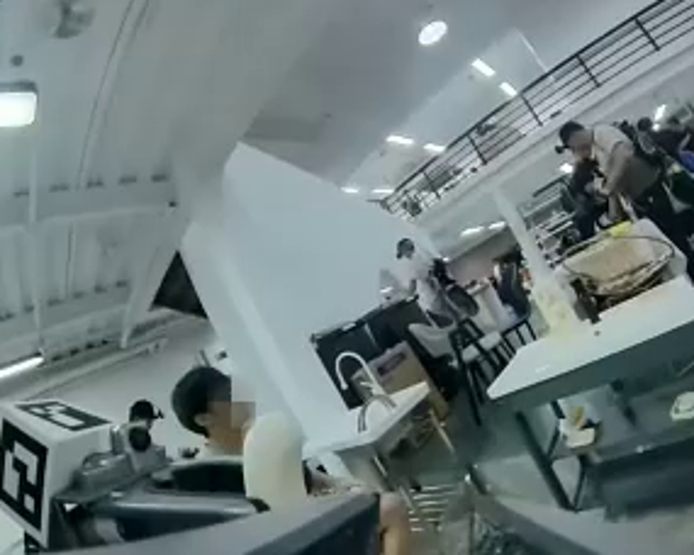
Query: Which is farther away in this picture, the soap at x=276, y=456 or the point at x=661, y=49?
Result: That would be the point at x=661, y=49.
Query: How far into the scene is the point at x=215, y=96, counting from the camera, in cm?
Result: Depth: 212.3 cm.
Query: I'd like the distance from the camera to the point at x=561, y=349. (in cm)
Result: Estimated at 110.1 cm.
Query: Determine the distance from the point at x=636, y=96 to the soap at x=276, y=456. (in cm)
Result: 721.4 cm or so.
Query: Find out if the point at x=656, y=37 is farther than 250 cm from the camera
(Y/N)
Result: Y
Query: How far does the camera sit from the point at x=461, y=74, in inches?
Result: Somewhere near 253.4 in.
